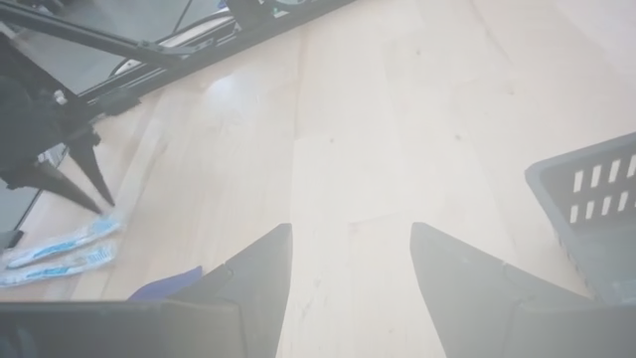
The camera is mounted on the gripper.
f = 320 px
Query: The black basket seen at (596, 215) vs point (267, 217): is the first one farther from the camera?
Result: nope
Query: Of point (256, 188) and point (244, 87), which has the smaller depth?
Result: Point (256, 188), by the look of it.
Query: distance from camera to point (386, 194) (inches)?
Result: 8.9 inches, roughly.
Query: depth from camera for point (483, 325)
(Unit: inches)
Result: That's 2.6 inches.
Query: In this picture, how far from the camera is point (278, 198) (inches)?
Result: It's 10.4 inches away.
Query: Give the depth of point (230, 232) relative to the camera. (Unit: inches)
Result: I'd estimate 10.5 inches.
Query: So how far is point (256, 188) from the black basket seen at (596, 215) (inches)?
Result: 9.0 inches or so.
